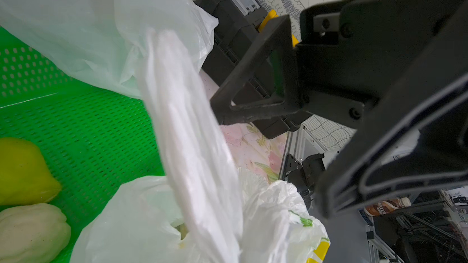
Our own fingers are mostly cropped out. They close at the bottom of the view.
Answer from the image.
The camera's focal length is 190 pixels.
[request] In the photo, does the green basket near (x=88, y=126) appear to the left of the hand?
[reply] yes
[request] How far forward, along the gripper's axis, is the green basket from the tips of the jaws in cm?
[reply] 23.3
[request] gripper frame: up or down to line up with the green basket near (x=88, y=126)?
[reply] down
